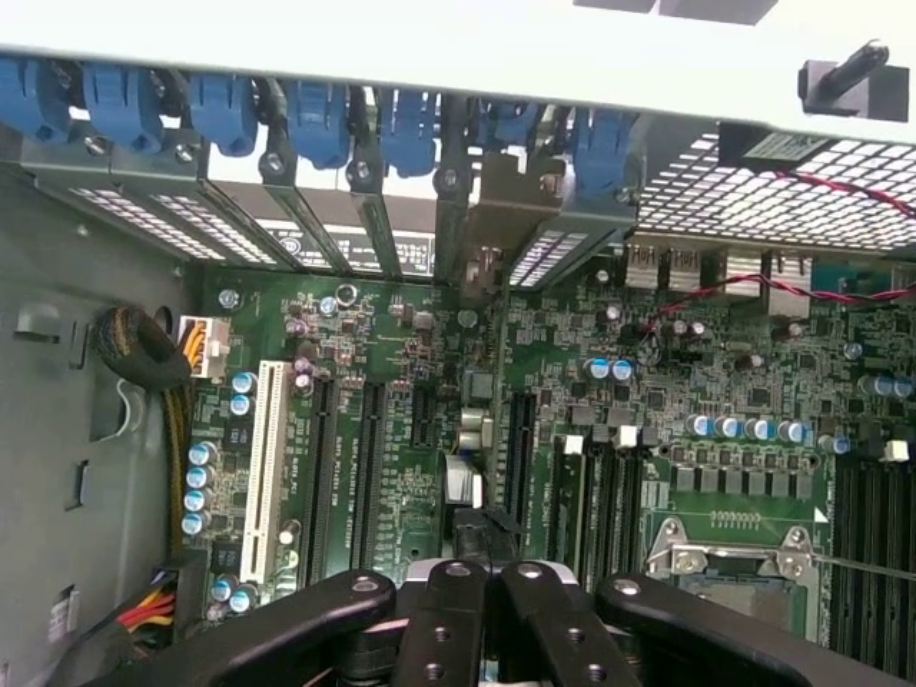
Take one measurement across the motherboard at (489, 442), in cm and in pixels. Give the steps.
Real size ≈ 28.9 cm
Edge pixels: (193, 432), (901, 458)
Apparent size = sqrt((901 - 193)^2 + (458 - 432)^2) = 708 px
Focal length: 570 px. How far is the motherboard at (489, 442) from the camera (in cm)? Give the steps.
Depth = focal length * real size / apparent size = 570 * 28.9 / 708 = 23.3 cm
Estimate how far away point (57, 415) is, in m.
0.160
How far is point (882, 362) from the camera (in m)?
0.247
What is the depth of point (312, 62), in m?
0.089
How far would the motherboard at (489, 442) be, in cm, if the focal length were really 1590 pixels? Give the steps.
Depth = focal length * real size / apparent size = 1590 * 28.9 / 708 = 64.9 cm
